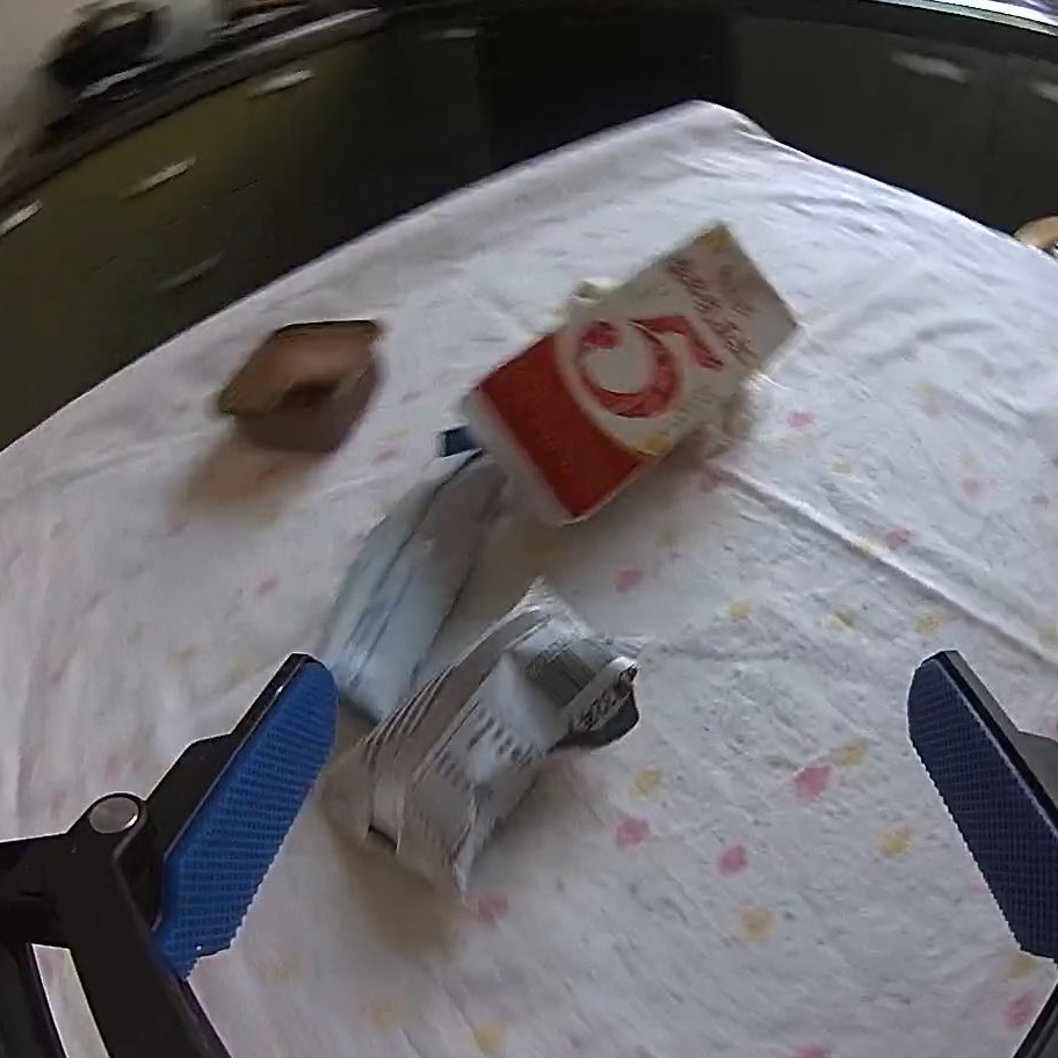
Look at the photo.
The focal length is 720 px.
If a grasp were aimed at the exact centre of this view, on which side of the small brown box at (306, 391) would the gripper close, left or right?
right
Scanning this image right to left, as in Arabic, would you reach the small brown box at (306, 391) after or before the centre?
after
